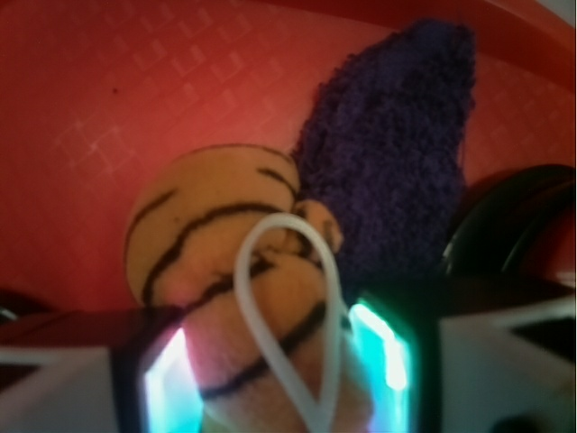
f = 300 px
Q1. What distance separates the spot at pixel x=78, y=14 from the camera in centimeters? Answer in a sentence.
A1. The distance between the camera and the spot at pixel x=78, y=14 comes out to 8.1 cm.

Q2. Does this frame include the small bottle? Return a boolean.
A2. false

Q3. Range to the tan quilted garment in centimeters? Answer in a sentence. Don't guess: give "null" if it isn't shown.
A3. null

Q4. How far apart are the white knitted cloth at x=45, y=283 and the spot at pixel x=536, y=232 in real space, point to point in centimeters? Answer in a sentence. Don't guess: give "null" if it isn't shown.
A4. null

